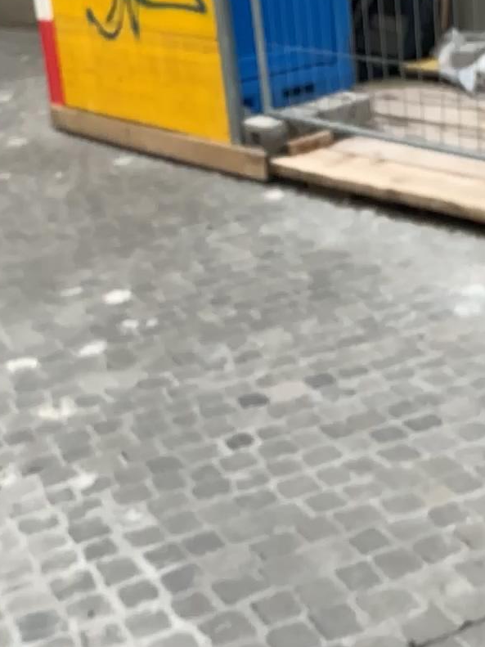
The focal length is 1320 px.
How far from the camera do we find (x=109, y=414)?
12.1ft

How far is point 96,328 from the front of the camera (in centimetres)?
434

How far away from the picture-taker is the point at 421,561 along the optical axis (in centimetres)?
280

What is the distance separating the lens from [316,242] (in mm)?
4902

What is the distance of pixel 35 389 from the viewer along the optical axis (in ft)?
12.9

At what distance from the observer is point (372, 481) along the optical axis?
3152mm

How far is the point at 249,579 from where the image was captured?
2818mm

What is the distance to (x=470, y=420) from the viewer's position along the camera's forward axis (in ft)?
11.1

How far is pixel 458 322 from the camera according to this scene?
13.2 ft
